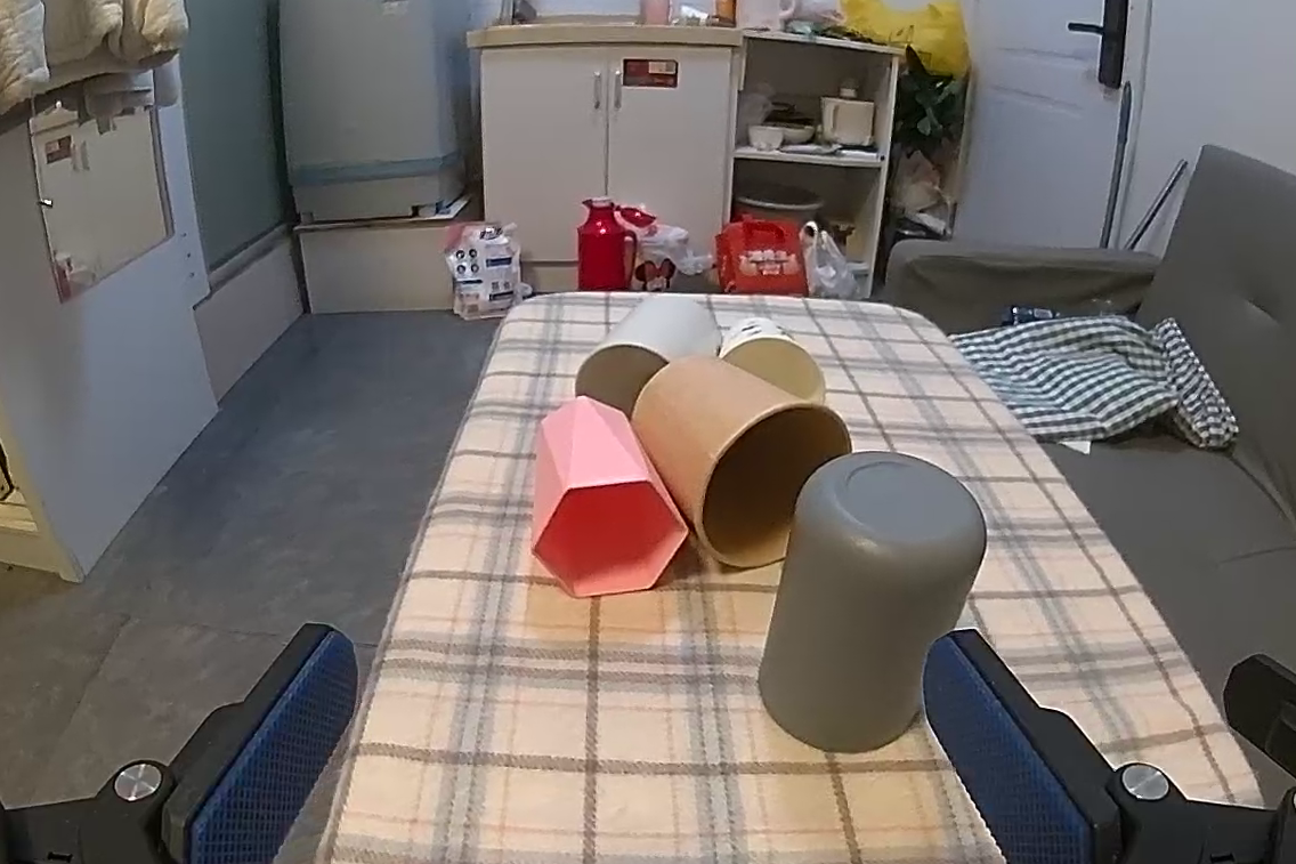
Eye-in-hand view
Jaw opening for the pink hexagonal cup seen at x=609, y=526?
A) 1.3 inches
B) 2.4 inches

B)

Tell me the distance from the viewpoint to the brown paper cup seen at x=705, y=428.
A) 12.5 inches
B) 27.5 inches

A)

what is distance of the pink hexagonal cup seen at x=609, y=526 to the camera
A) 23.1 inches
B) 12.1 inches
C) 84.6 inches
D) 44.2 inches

B)

